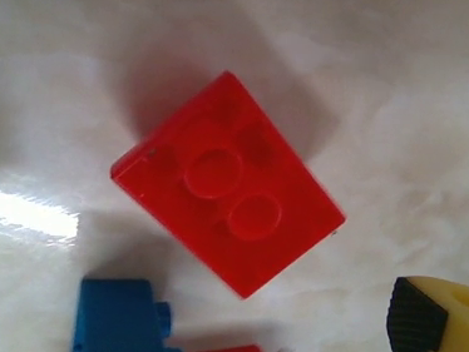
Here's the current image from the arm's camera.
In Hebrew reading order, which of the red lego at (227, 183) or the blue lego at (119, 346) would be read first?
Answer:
the red lego
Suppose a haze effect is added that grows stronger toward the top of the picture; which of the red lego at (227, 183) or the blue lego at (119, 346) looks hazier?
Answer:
the red lego
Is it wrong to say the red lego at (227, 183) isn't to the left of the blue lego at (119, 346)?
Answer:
no
